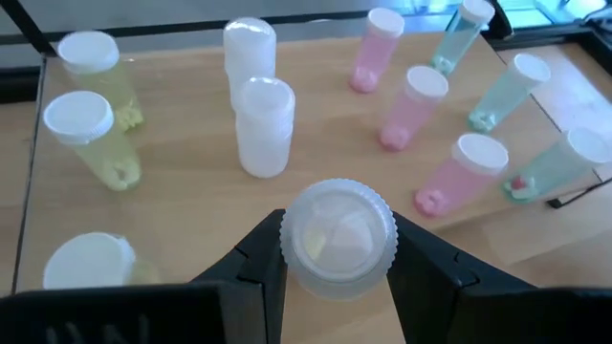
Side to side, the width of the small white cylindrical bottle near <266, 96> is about 3.2 cm.
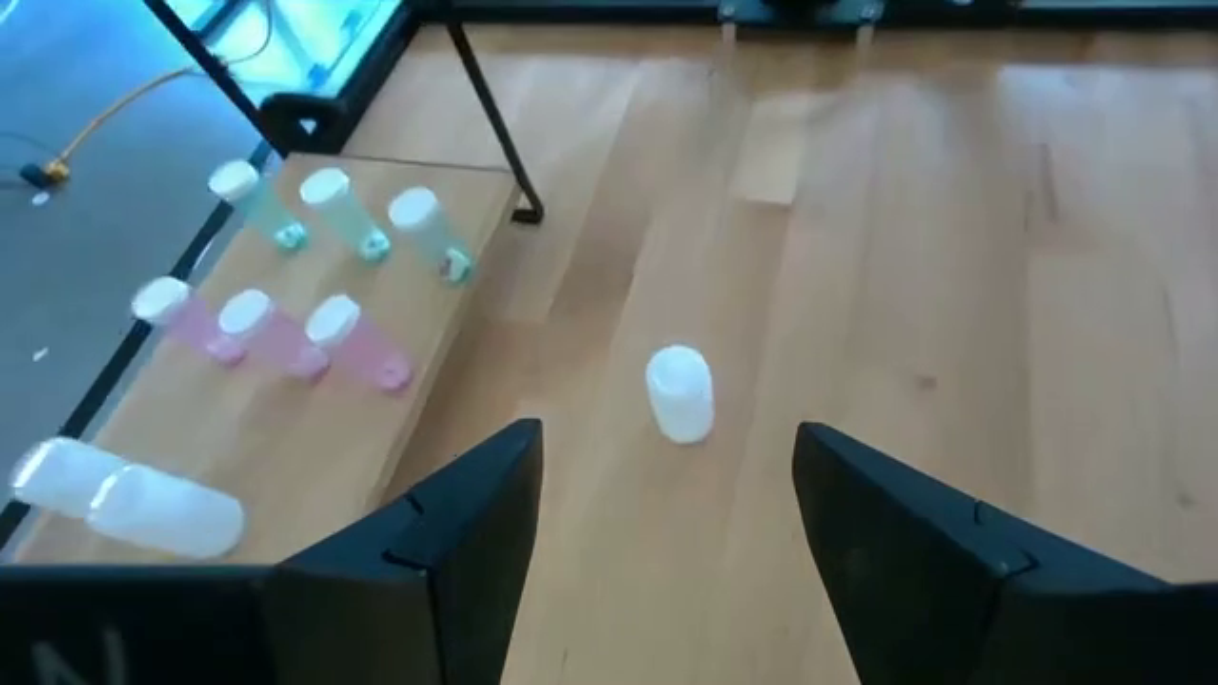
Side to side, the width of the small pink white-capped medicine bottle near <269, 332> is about 2.7 cm.
